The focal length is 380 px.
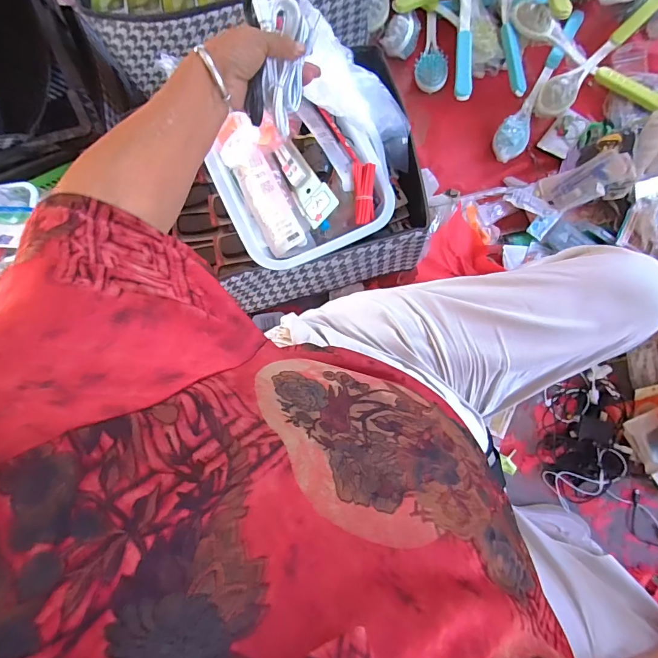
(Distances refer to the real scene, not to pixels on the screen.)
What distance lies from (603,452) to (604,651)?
472 mm

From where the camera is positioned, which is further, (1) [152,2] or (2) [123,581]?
(1) [152,2]

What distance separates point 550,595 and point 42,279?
1.775ft

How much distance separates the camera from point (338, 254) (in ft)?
1.770

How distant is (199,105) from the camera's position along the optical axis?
0.331m

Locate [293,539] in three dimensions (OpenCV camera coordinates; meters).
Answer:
(-0.013, 0.078, 0.150)

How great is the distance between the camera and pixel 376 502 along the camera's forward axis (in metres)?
0.190

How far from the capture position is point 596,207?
29.85 inches

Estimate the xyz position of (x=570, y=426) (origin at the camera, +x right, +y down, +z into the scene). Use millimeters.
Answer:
(484, 193, 771)

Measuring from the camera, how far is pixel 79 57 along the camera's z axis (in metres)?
0.766

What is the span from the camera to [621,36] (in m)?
0.753

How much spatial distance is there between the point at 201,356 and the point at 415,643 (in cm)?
14.5

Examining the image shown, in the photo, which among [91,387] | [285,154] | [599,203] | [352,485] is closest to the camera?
[91,387]

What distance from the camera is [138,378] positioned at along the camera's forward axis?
158mm

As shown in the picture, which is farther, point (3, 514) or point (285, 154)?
point (285, 154)

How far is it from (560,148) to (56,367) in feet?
3.080

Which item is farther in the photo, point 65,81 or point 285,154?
point 65,81

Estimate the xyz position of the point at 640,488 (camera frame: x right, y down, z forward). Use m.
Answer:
(0.627, 0.319, 0.777)

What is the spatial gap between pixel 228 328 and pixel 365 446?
0.335 feet

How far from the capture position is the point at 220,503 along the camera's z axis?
0.137 m

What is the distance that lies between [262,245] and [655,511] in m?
0.923

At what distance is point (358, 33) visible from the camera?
0.628 m

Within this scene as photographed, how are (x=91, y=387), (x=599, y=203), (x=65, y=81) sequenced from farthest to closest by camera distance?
(x=599, y=203) → (x=65, y=81) → (x=91, y=387)
